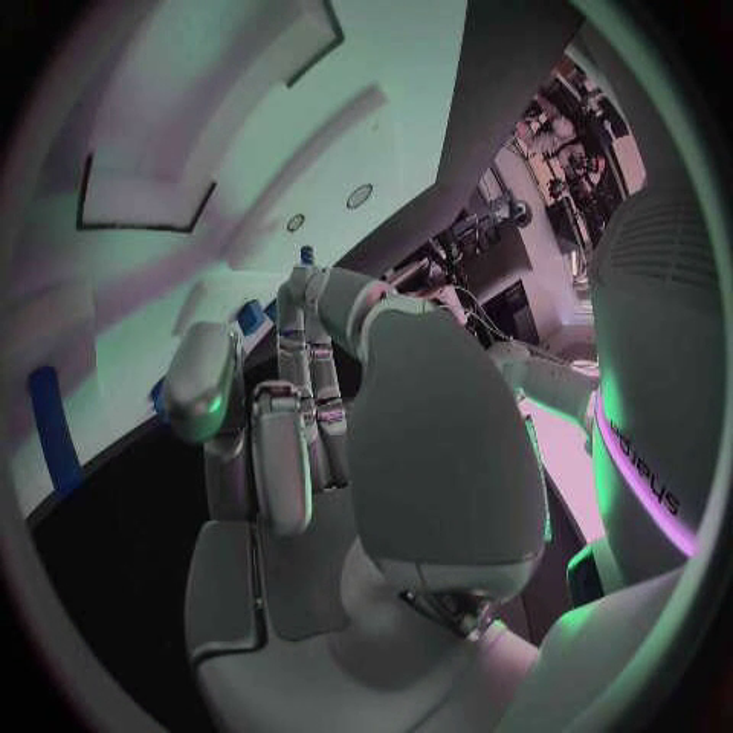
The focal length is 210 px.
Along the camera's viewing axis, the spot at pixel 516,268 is 116.8 centimeters out.
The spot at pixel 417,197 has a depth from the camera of 21.4 centimeters.
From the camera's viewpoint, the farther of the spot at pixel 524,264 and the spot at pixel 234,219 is the spot at pixel 524,264.
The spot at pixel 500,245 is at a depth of 118.6 centimeters.
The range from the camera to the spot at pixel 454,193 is 27.7 centimeters.
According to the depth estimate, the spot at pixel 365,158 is 9.9 centimeters from the camera.
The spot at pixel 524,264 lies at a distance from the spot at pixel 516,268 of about 7.0 centimeters.
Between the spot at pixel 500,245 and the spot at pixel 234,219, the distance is 166.3 centimeters.
